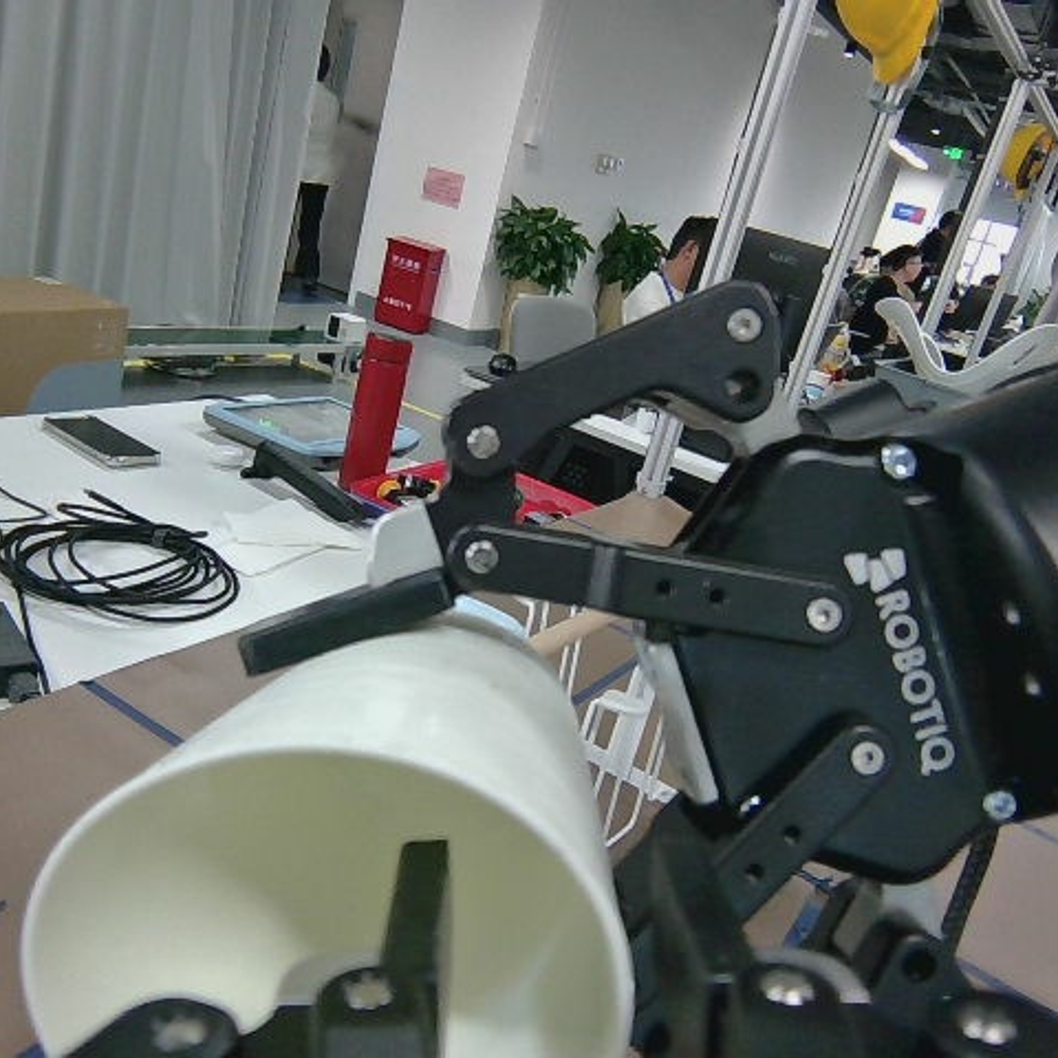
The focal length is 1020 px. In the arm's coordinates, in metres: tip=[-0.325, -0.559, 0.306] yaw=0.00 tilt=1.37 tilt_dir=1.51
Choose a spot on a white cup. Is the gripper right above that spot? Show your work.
White cup: pixel (228, 880)
Spot straight below the gripper: (551, 957)
Offset right in the image ≈ -0.054 m
Offset up in the image ≈ 0.018 m
Image right, in the arm's axes = (cos(yaw), sin(yaw)) = (cos(0.00), sin(0.00)) = (1.000, 0.000)
Image up, in the arm's axes = (-sin(yaw), cos(yaw)) = (0.000, 1.000)
Move = offset right × image right + offset up × image up = -0.054 × (1.000, 0.000) + 0.018 × (0.000, 1.000) = (-0.054, 0.018) m
Goal = tip + move = (-0.325, -0.559) + (-0.054, 0.018) = (-0.379, -0.541) m
Length of the move = √((-0.054)² + 0.018²) = 0.057 m
Lined up (within 0.02 m)? 0.057 ≥ 0.02, so no
